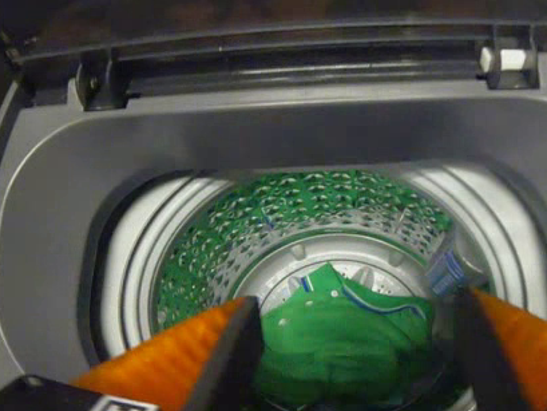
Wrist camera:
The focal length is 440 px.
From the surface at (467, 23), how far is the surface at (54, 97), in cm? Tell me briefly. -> Roughly 26.3 centimeters.
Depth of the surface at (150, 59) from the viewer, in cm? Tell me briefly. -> I'd estimate 24.2 centimeters.
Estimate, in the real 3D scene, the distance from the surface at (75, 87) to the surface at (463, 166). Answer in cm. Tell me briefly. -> I'd say 23.9 centimeters.
